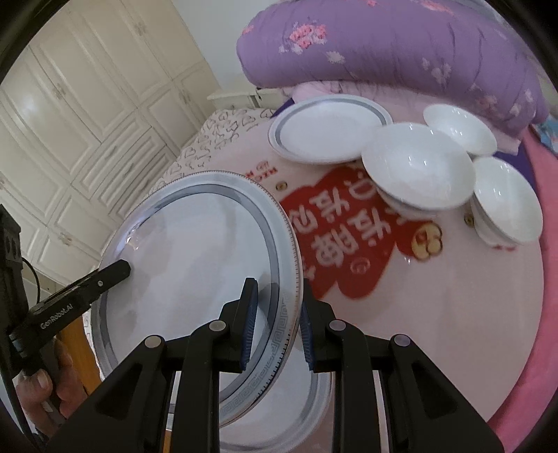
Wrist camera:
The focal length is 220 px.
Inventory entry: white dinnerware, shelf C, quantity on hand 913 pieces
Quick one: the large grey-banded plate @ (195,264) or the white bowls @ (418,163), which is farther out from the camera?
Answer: white bowls
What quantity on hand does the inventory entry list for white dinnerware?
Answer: 913 pieces
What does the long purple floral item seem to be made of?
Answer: Fabric
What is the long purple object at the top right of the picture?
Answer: A floral bolster pillow
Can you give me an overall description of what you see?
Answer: A pale pink sheet with a big red heart and lettering is spread out, with white dishes sitting on it. Your black gripper is at a plate in the foreground, and a person's hand is visible at the left edge. White panelled cabinets stand in the background.
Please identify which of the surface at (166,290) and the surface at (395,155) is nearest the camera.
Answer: surface at (166,290)
